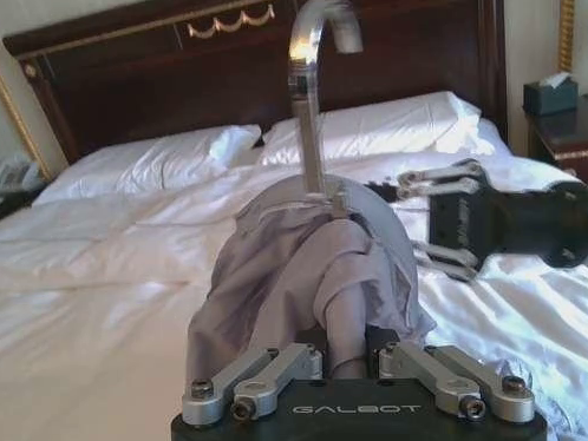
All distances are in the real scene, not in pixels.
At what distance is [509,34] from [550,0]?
0.158m

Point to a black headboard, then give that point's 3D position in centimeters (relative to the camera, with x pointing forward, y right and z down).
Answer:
(150, 73), at (193.9, -58.3, -60.0)

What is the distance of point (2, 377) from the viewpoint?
866 millimetres

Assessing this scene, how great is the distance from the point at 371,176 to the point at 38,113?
178.6 centimetres

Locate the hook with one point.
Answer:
(315, 85)

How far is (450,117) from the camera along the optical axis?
1402 mm

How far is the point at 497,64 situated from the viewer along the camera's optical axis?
5.310ft

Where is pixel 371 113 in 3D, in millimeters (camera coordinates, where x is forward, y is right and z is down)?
(1608, 269, -370)

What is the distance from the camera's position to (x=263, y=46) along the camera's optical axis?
1787 millimetres

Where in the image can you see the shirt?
[292,274]

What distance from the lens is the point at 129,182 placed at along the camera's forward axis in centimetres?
173.4

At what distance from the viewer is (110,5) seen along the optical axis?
74.49 inches

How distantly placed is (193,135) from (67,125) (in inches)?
25.63

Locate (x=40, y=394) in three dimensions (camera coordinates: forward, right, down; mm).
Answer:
(789, -424, 293)

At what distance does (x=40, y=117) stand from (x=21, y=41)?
357 millimetres

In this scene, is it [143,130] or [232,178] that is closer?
[232,178]

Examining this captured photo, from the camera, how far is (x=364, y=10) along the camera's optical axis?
5.394ft

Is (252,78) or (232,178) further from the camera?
(252,78)

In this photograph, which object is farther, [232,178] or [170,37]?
[170,37]

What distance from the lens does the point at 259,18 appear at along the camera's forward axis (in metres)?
1.740
